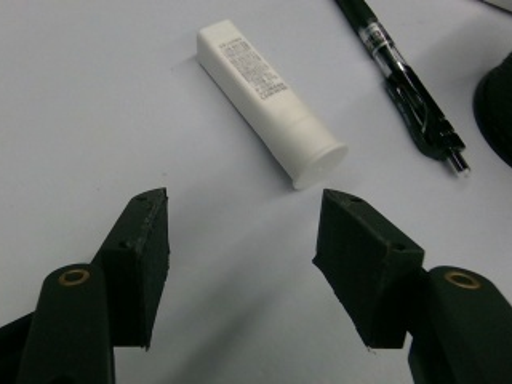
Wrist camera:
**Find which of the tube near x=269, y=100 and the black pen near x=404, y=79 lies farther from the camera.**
black pen

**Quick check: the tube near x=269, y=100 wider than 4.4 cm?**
No

